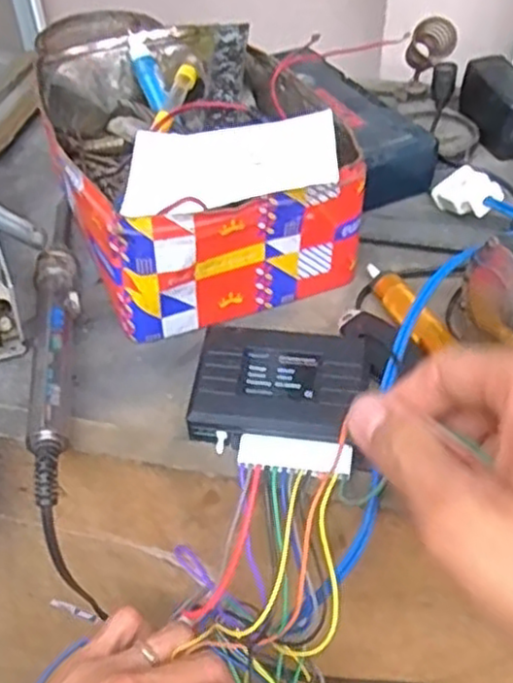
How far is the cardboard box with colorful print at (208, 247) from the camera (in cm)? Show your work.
Edge pixels: (54, 168), (365, 168)
Physical span ≈ 18.4 cm
Span in pixels = 365 - 54 = 311 px
Focal length ≈ 720 px
Distance = focal length × physical span / span in pixels = 720 × 18.4 / 311 = 42.6 cm
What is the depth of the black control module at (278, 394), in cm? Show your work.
Edge pixels: (192, 386), (369, 386)
Physical span ≈ 8.8 cm
Span in pixels = 369 - 192 = 177 px
Distance = focal length × physical span / span in pixels = 720 × 8.8 / 177 = 35.8 cm
